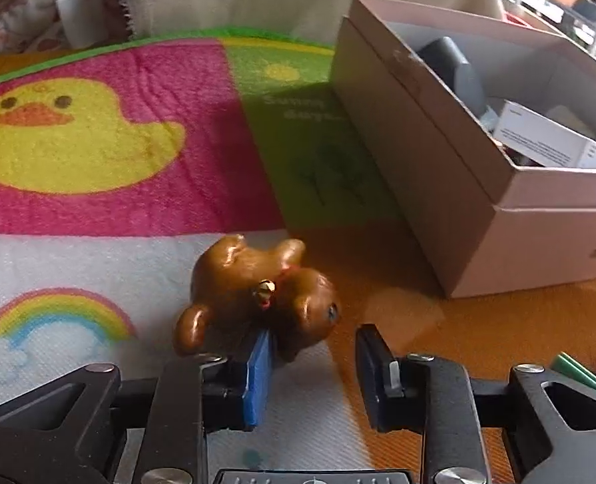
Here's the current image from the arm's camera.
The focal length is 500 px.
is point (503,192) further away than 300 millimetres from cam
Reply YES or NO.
NO
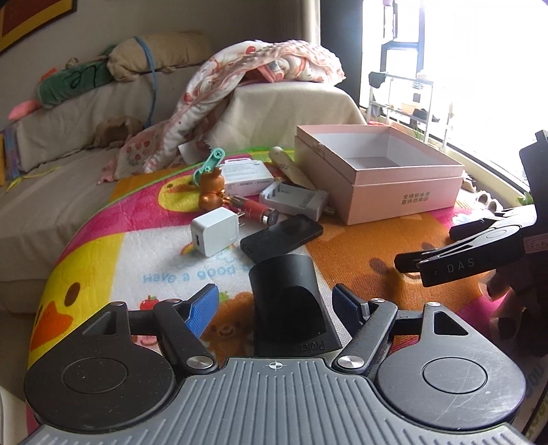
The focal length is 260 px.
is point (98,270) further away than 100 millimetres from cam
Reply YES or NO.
YES
